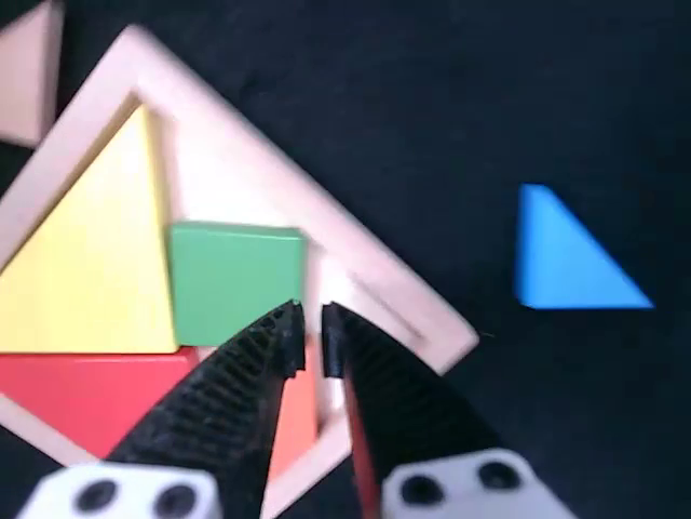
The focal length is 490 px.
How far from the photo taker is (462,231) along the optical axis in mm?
142

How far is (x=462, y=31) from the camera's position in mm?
125

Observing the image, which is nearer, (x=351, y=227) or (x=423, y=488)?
(x=423, y=488)

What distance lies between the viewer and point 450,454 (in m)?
0.082

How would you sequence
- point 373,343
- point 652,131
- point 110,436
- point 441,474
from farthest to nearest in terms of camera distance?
point 110,436
point 652,131
point 373,343
point 441,474

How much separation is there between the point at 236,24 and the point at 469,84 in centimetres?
6.1

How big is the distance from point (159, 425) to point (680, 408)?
165 millimetres

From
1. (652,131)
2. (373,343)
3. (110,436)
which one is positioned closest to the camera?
(373,343)

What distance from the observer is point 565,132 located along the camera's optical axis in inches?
5.27

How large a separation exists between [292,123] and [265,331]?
0.180ft

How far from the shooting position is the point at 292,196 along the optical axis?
135 mm

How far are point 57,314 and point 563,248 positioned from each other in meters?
0.143

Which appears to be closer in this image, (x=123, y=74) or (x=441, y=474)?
(x=441, y=474)

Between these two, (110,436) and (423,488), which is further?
(110,436)

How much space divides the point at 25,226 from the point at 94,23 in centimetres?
5.7

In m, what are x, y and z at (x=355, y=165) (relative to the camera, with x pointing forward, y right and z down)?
(0.135, 0.005, -0.024)

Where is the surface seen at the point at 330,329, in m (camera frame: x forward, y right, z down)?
(0.121, -0.002, 0.019)

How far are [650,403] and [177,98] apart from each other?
0.173 metres

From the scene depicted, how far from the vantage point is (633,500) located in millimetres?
175

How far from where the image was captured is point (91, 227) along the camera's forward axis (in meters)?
0.136

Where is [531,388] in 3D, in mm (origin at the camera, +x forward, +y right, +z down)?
(159, 62, 44)

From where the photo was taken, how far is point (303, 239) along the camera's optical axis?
13.6cm

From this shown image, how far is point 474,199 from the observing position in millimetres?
139
